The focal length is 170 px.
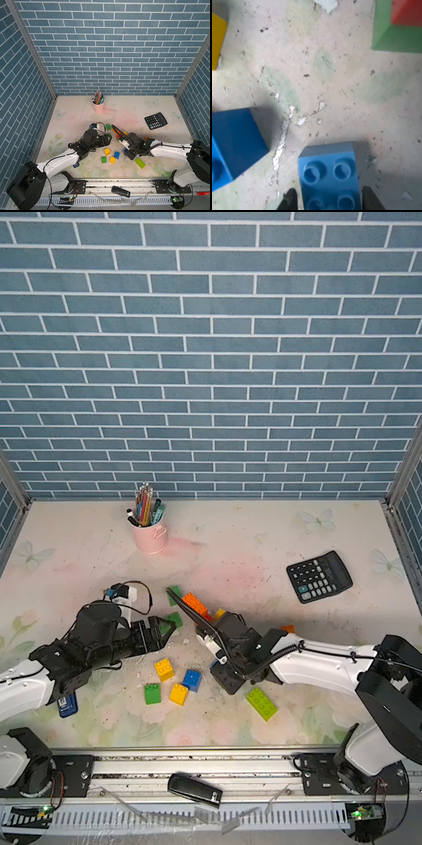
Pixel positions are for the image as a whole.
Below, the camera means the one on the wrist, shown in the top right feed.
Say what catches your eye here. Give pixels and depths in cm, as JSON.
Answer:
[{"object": "light blue oblong lego brick", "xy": [330, 177], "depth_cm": 8.8}]

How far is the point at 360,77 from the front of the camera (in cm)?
10.5

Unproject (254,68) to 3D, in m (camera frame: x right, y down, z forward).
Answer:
(-0.041, -0.022, 0.113)

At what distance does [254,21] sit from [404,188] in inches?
5.51

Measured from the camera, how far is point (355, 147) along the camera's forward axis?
10.8 cm

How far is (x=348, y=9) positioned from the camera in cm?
10.4

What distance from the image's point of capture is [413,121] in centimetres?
10.3

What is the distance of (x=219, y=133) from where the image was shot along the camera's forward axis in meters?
0.082

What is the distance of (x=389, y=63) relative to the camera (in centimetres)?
10.3

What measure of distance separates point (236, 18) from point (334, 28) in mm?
66

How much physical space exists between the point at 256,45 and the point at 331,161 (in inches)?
3.28

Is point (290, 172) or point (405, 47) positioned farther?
point (290, 172)

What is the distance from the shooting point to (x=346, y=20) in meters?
0.105

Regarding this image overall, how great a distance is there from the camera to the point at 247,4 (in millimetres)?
111

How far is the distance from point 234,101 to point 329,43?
7.3 cm

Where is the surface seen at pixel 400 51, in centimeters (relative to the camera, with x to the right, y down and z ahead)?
(5.1, -3.0, 10.0)
